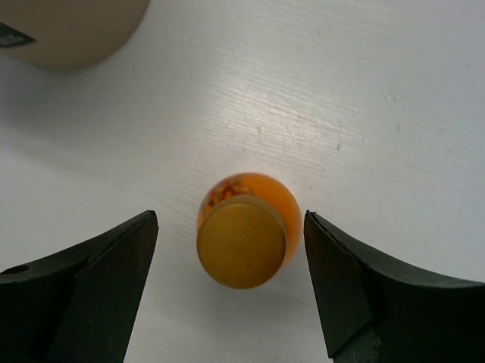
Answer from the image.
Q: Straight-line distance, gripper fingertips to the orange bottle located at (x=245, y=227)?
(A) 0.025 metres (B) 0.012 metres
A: (A) 0.025 metres
